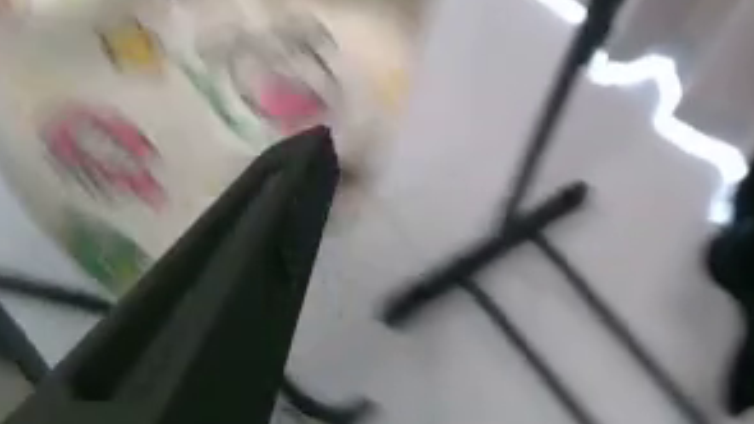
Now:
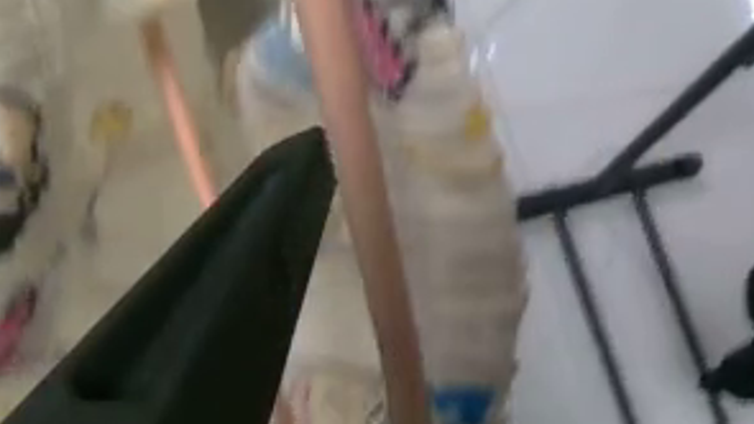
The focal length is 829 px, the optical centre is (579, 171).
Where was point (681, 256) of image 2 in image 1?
[597, 280]
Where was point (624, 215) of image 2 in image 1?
[531, 259]
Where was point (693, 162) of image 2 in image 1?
[579, 189]
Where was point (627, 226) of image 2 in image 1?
[537, 268]
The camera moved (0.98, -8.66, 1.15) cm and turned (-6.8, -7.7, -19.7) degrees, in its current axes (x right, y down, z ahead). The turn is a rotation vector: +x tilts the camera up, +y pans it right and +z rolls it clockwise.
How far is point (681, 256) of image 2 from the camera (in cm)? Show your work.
Same point in image 1: (597, 280)
Lens distortion: small
Corrected for the turn = (597, 280) rotated by (6.8, 7.7, 19.7) degrees = (685, 202)
Shift in y = 202 - 256 = -54 px
Pixels from centre = 202 - 171 = 31 px
Depth = (focal length * move down - pixels from centre * move ahead) / shift = (829 * (-8.66) - 31 * 1.15) / (-54) = (-7179.14 - 35.65) / (-54) = -7214.79 / (-54) = 133.6 cm
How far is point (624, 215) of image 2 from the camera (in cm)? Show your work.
Same point in image 1: (531, 259)
Lens distortion: small
Corrected for the turn = (531, 259) rotated by (6.8, 7.7, 19.7) degrees = (630, 160)
Shift in y = 160 - 215 = -55 px
Pixels from centre = 160 - 171 = -11 px
Depth = (focal length * move down - pixels from centre * move ahead) / shift = (829 * (-8.66) - (-11) * 1.15) / (-55) = (-7179.14 - (-12.65)) / (-55) = -7166.49 / (-55) = 130.3 cm
